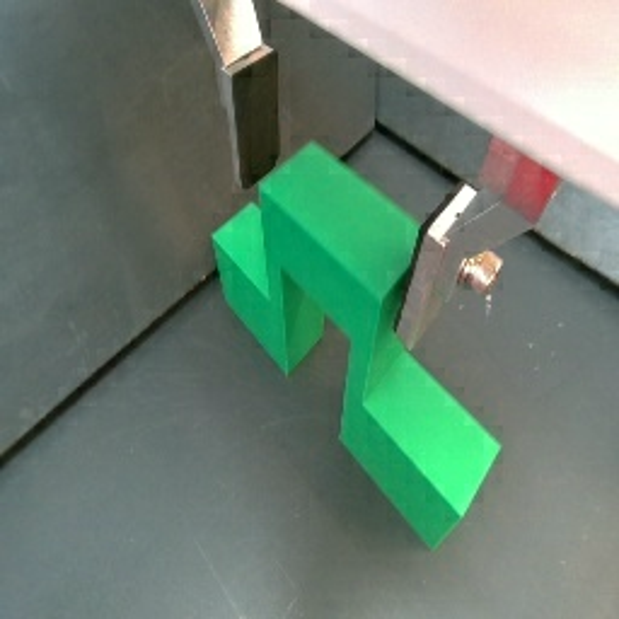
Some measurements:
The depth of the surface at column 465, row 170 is 29.0 centimetres.
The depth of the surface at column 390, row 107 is 31.9 centimetres.
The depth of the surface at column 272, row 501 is 19.0 centimetres.
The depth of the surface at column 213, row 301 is 24.9 centimetres.
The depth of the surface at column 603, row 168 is 5.8 centimetres.
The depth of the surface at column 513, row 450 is 20.0 centimetres.
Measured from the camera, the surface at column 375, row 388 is 16.8 centimetres away.
